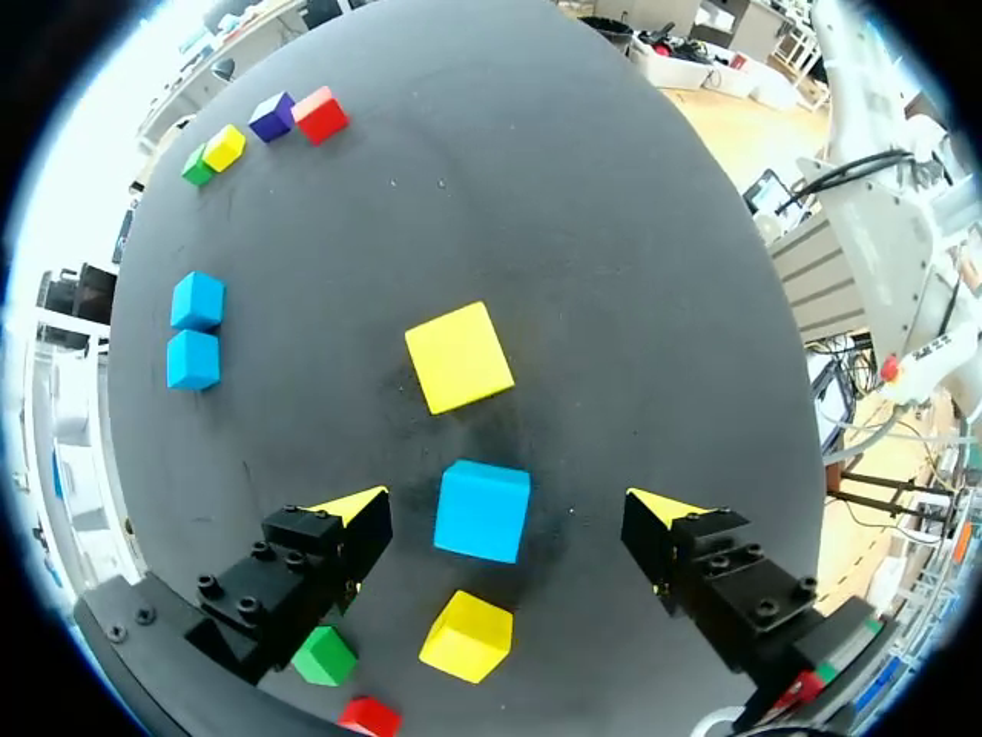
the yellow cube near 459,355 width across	3 centimetres.
